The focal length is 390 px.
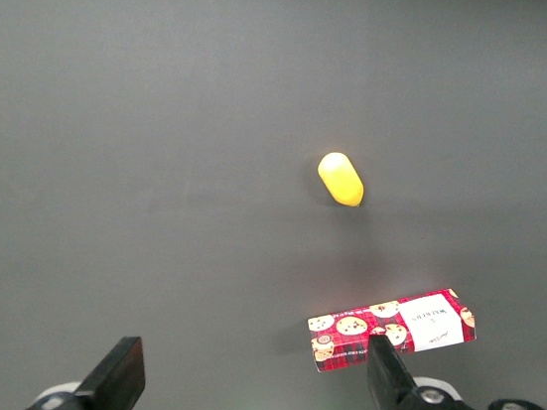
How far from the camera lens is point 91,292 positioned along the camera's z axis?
0.62 metres

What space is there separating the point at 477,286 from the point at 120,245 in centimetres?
57.2

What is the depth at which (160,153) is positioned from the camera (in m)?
0.57

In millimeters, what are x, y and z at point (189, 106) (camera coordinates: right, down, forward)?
(-121, -141, 560)

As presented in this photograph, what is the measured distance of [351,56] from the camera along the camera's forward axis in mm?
543

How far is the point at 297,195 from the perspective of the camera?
586 mm

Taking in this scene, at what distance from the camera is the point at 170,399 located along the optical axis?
662mm

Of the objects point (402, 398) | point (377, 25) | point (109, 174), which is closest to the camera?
point (402, 398)

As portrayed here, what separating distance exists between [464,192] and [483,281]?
153 mm

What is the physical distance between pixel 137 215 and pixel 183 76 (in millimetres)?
218

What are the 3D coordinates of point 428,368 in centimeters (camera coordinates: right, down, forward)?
(27.5, 29.1, 66.8)

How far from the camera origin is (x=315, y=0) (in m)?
0.53

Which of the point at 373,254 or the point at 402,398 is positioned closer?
the point at 402,398

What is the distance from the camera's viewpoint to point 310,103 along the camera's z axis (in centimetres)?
55.7

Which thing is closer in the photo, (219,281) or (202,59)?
(202,59)

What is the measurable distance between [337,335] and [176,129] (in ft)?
1.27

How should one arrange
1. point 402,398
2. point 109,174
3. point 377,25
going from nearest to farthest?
point 402,398 < point 377,25 < point 109,174

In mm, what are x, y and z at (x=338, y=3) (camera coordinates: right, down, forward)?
(88, -275, 529)

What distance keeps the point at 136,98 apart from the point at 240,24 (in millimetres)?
181

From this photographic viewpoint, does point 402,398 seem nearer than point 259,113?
Yes

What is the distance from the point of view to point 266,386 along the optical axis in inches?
25.69

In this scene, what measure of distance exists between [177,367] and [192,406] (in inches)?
3.18

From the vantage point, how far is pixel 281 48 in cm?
54.1
